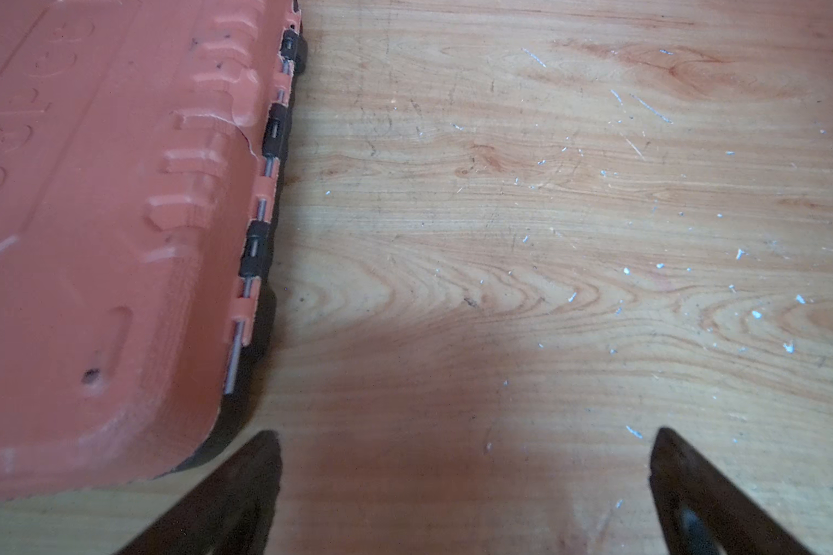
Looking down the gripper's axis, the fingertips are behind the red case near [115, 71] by 11 cm.
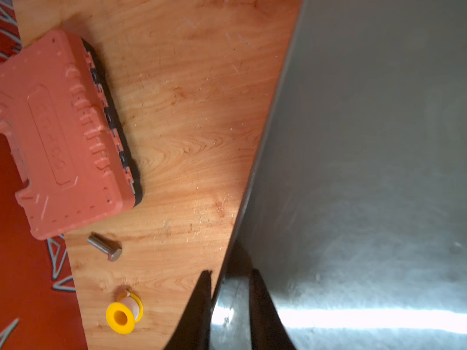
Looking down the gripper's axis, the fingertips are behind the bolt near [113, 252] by 19 cm.
